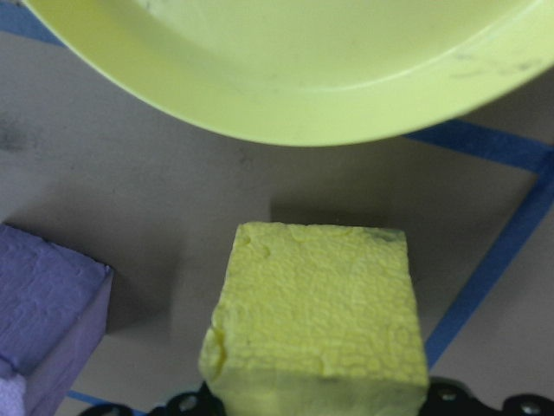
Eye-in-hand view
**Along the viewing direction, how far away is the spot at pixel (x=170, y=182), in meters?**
0.160 m.

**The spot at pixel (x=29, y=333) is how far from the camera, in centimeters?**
Estimated at 15.5 cm.

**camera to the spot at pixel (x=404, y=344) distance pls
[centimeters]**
Its depth is about 11.2 cm.

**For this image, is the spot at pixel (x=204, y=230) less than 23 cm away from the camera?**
yes

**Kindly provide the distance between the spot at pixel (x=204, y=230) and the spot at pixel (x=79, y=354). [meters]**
Looks like 0.088 m.

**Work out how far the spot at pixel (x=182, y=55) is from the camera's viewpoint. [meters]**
Depth: 0.123 m.

